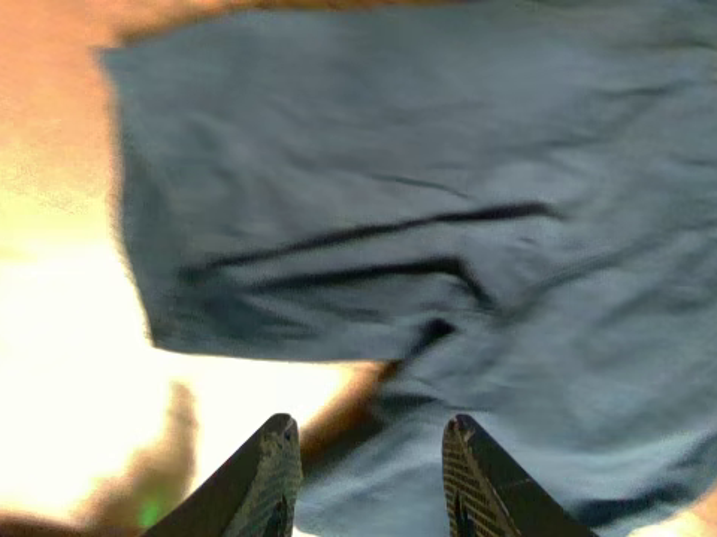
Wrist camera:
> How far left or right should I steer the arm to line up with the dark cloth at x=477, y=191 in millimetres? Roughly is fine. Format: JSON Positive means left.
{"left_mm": -75}
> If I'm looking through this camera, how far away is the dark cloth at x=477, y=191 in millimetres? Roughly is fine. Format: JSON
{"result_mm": 359}
